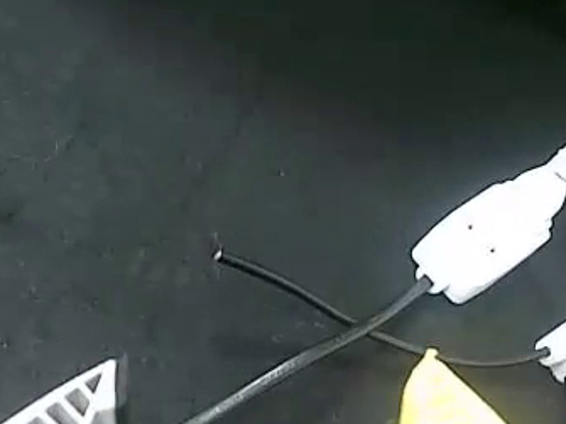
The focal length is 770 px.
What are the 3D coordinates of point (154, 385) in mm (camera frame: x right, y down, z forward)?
(-41, 56, 241)

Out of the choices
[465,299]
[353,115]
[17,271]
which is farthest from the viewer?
[353,115]

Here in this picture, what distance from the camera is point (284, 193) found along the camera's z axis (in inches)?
12.04

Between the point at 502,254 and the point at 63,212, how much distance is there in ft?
0.535

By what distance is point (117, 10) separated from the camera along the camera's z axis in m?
0.331

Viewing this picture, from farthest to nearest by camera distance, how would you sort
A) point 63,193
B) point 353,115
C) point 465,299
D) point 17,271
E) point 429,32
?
1. point 429,32
2. point 353,115
3. point 465,299
4. point 63,193
5. point 17,271

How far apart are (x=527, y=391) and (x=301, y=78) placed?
156mm

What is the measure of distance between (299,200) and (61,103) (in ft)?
0.330

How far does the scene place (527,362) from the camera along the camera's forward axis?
30.1 cm

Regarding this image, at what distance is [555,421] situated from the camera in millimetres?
290

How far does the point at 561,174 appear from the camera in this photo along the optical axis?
0.301 meters

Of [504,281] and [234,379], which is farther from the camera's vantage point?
[504,281]

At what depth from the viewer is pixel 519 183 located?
31.0 centimetres

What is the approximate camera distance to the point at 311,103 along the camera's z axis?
33.9cm

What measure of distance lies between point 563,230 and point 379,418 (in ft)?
0.436

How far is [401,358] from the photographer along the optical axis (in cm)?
28.2

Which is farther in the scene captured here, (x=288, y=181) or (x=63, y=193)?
(x=288, y=181)

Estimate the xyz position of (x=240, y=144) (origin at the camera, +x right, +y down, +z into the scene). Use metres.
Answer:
(-0.017, -0.027, 0.312)

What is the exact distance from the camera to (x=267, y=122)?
1.063ft

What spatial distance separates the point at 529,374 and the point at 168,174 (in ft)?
0.499

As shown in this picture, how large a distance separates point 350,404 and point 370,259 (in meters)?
0.062

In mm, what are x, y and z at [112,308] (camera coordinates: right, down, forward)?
(-57, 32, 251)

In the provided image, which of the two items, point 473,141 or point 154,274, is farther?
point 473,141
